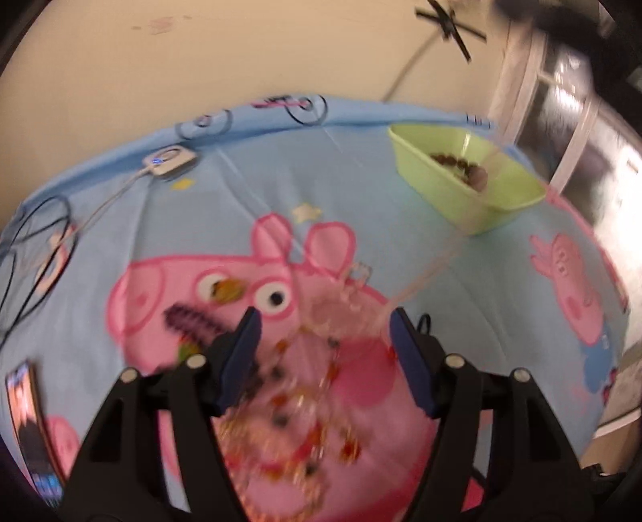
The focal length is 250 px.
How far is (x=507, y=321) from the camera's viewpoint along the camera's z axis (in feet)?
0.499

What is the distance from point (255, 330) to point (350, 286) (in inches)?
3.29

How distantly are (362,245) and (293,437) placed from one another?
145 mm

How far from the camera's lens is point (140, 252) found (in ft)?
0.576

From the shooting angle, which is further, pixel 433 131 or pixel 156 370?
pixel 433 131

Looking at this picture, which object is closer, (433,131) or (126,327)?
(126,327)

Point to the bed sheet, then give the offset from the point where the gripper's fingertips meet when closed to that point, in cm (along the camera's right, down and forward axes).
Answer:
[474, 281], offset (12.4, -1.3, 4.7)

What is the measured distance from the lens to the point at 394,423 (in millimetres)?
110

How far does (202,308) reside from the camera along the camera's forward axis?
14.9cm

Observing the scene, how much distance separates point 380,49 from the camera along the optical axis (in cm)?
31.5

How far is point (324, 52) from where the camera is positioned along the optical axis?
298 mm

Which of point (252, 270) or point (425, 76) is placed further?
point (425, 76)

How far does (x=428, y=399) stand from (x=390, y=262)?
12.8 centimetres

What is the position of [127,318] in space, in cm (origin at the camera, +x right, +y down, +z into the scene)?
(-14.4, 4.6, 13.5)

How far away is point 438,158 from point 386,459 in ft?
1.088

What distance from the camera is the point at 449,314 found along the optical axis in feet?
0.517

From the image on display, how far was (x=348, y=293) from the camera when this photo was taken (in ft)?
0.544

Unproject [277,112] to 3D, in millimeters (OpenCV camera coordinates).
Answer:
(-68, -210, 317)
